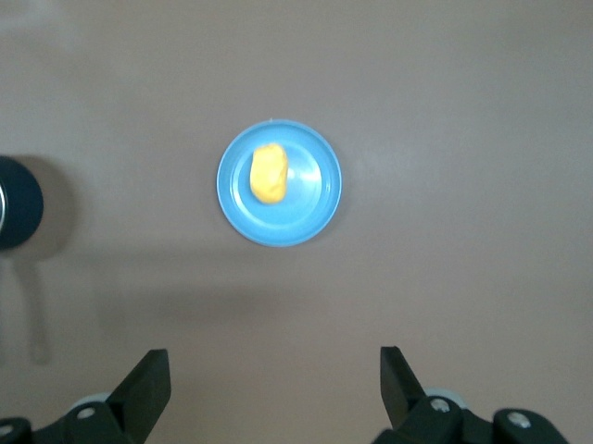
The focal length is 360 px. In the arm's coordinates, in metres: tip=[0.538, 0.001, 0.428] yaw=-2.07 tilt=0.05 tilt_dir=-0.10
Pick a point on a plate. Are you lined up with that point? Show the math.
Plate: at (289, 222)
Spot straight below the gripper: (294, 241)
Offset right in the image ≈ -0.007 m
Offset up in the image ≈ 0.029 m
Image right, in the arm's axes = (cos(yaw), sin(yaw)) = (cos(-2.07), sin(-2.07)) = (-0.479, -0.878)
Image up, in the arm's axes = (-sin(yaw), cos(yaw)) = (0.878, -0.479)
Move = offset right × image right + offset up × image up = -0.007 × (-0.479, -0.878) + 0.029 × (0.878, -0.479) = (0.029, -0.008) m
New position = tip + move = (0.538, 0.001) + (0.029, -0.008) = (0.567, -0.007) m
Length of the move = √(0.029² + (-0.008)²) = 0.030 m
Lined up (within 0.02 m)? 0.030 ≥ 0.02, so no
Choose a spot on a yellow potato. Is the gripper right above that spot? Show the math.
Yellow potato: at (269, 173)
Spot straight below the gripper: (294, 241)
Offset right in the image ≈ -0.036 m
Offset up in the image ≈ 0.107 m
Image right, in the arm's axes = (cos(yaw), sin(yaw)) = (cos(-2.07), sin(-2.07)) = (-0.479, -0.878)
Image up, in the arm's axes = (-sin(yaw), cos(yaw)) = (0.878, -0.479)
Move = offset right × image right + offset up × image up = -0.036 × (-0.479, -0.878) + 0.107 × (0.878, -0.479) = (0.111, -0.020) m
New position = tip + move = (0.538, 0.001) + (0.111, -0.020) = (0.649, -0.019) m
Length of the move = √(0.111² + (-0.020)²) = 0.113 m
Lined up (within 0.02 m)? 0.113 ≥ 0.02, so no
